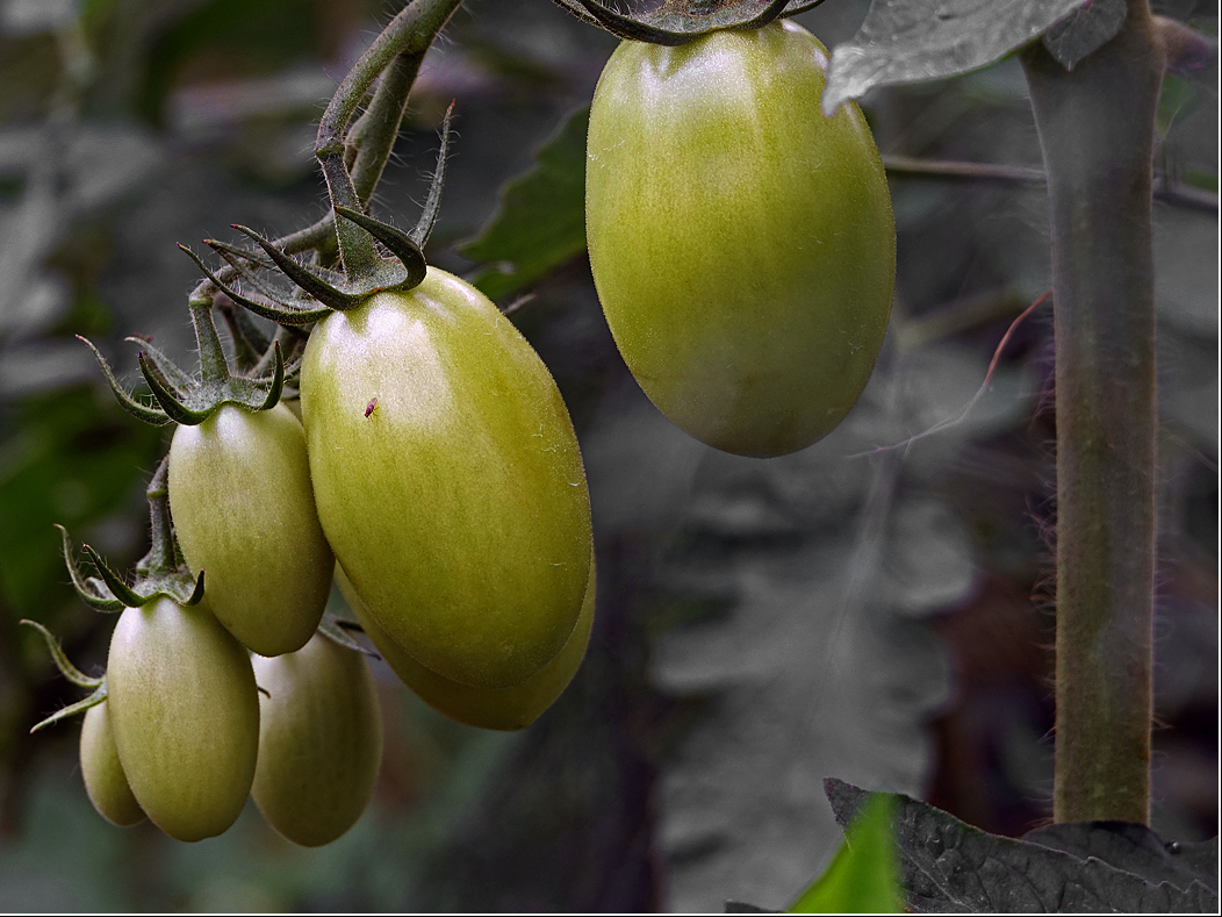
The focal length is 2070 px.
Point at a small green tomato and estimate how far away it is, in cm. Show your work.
Pixel: (316, 742)
Opposite edges: (310, 846), (321, 633)
Size in pixels = √((321 − 310)² + (846 − 633)²) = 213 px
Physical size ≈ 3.2 cm
Distance from the camera = focal length × physical size ÷ size in pixels = 2070 × 3.2 ÷ 213 = 31.1 cm
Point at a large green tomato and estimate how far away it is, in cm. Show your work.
Pixel: (740, 235)
Opposite edges: (701, 40), (782, 453)
Size in pixels = √((782 − 701)² + (453 − 40)²) = 421 px
Physical size ≈ 5.4 cm
Distance from the camera = focal length × physical size ÷ size in pixels = 2070 × 5.4 ÷ 421 = 26.6 cm
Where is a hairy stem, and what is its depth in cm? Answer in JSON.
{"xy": [1101, 406], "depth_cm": 29.5}
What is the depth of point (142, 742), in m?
0.283
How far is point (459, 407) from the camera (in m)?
0.266
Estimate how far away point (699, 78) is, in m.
0.265
